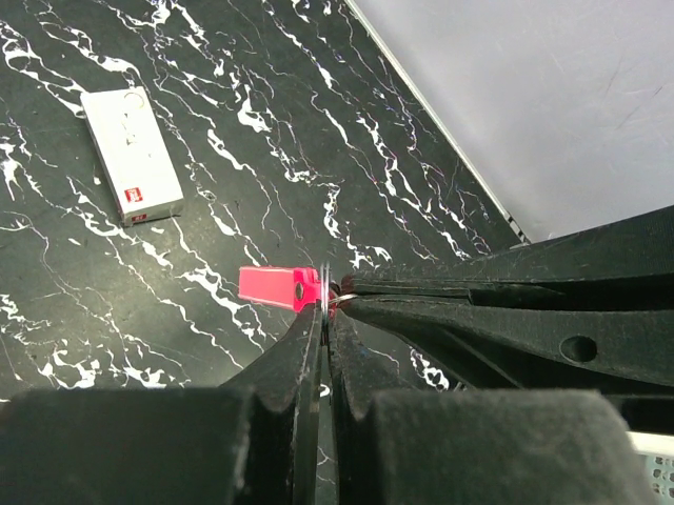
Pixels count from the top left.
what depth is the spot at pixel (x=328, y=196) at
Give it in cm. Around 48.6 cm.
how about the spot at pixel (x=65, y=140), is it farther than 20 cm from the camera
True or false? true
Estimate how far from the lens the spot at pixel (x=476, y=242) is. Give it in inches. About 23.3 in from the camera.
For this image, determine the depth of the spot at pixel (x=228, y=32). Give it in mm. 463 mm from the camera.
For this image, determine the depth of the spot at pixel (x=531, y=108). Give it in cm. Maybe 54.0 cm.
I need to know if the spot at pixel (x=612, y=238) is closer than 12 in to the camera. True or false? true
